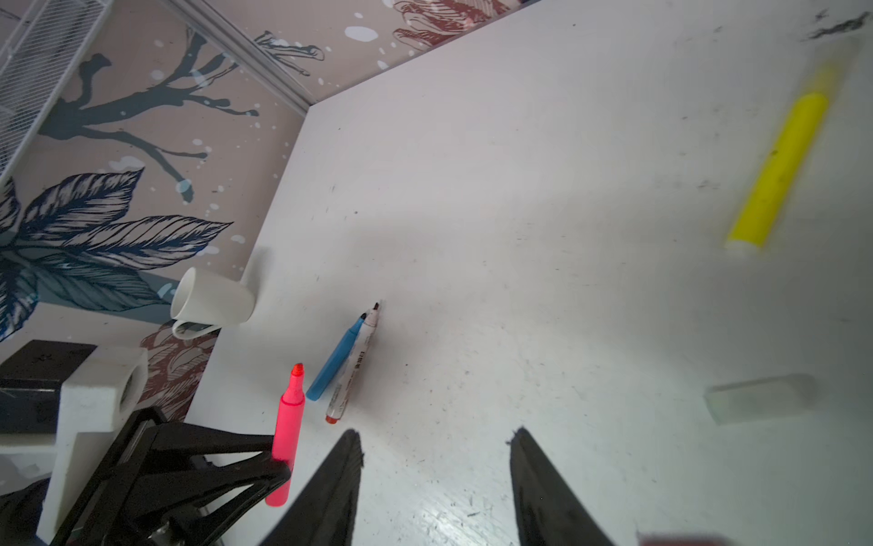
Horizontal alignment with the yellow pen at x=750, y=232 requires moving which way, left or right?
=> Right
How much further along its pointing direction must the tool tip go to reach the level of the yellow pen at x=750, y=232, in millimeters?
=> 108 mm
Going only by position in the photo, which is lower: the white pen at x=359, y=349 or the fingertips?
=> The fingertips
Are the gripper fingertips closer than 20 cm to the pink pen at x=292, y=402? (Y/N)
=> Y
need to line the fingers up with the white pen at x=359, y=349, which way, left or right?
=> Left
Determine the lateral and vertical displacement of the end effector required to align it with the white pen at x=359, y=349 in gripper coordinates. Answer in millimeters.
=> Left: 86 mm, then down: 139 mm
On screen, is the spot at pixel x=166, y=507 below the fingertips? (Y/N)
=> Y
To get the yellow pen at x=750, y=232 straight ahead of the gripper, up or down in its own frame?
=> Up
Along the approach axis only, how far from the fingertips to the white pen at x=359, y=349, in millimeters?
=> 206 mm
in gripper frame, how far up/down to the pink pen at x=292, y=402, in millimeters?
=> Down: 68 mm
